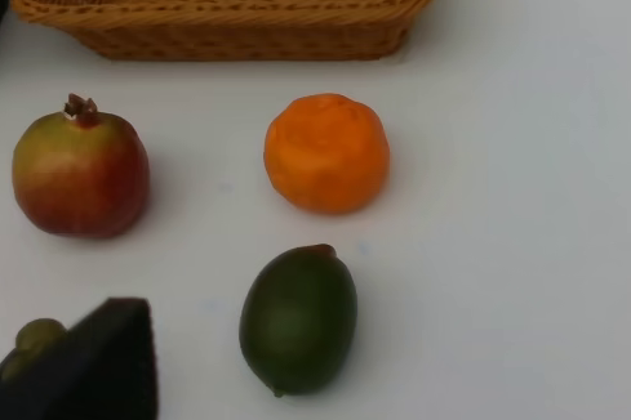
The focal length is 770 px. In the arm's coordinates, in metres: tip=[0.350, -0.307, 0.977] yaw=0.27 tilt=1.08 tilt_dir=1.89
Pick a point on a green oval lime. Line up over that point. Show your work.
Green oval lime: at (300, 320)
Where the gripper would land: below the picture
Error right in the picture ≈ -0.063 m
Error up in the picture ≈ 0.112 m
Picture right, in the arm's axes = (cos(yaw), sin(yaw)) = (cos(0.27), sin(0.27)) = (0.964, 0.267)
Picture up, in the arm's axes = (-sin(yaw), cos(yaw)) = (-0.267, 0.964)
Move = error right × picture right + error up × picture up = -0.063 × (0.964, 0.267) + 0.112 × (-0.267, 0.964) = (-0.091, 0.091) m
Goal = tip + move = (0.350, -0.307) + (-0.091, 0.091) = (0.259, -0.216) m
Distance to move = √((-0.091)² + 0.091²) = 0.129 m
Already lined up (within 0.02 m)? 0.129 ≥ 0.02, so no
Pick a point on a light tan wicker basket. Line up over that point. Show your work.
Light tan wicker basket: at (238, 35)
Where the gripper would land: below the picture
Error right in the picture ≈ -0.123 m
Error up in the picture ≈ 0.338 m
Picture right, in the arm's axes = (cos(yaw), sin(yaw)) = (cos(0.27), sin(0.27)) = (0.964, 0.267)
Picture up, in the arm's axes = (-sin(yaw), cos(yaw)) = (-0.267, 0.964)
Move = error right × picture right + error up × picture up = -0.123 × (0.964, 0.267) + 0.338 × (-0.267, 0.964) = (-0.209, 0.293) m
Goal = tip + move = (0.350, -0.307) + (-0.209, 0.293) = (0.141, -0.014) m
Distance to move = √((-0.209)² + 0.293²) = 0.360 m
Already lined up (within 0.02 m)? 0.360 ≥ 0.02, so no
